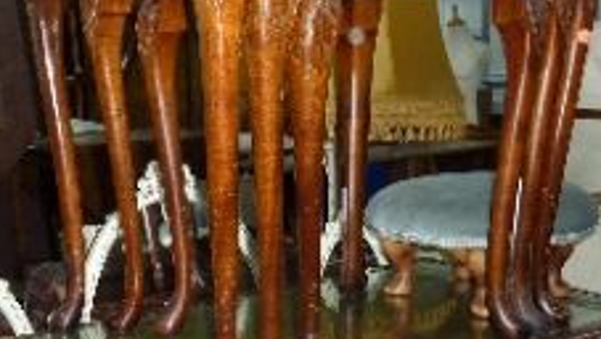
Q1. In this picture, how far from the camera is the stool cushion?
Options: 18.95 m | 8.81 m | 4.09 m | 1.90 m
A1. 1.90 m

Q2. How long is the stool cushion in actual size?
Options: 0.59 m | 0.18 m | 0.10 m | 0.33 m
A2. 0.33 m

